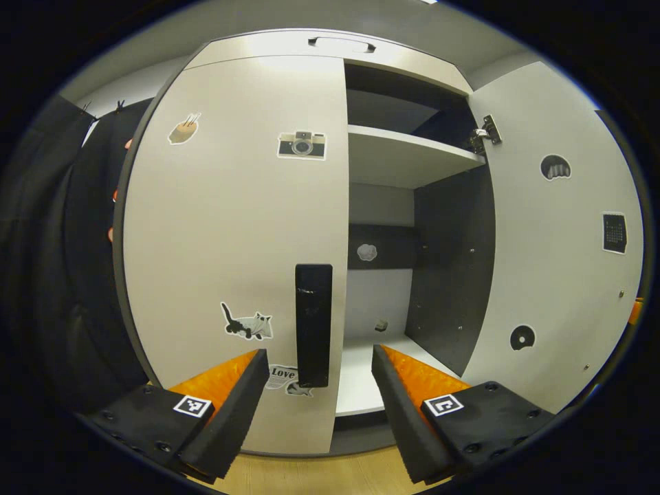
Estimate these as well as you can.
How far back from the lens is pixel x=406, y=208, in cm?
The camera is 54.8 cm from pixel x=406, y=208.
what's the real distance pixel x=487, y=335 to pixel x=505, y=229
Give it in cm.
19.5 cm or so.
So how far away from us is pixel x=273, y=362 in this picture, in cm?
Estimated at 20.9 cm.
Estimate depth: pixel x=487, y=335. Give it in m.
Somewhere near 0.266 m.
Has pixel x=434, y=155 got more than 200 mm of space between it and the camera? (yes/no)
Yes
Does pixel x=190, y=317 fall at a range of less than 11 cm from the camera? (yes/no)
No
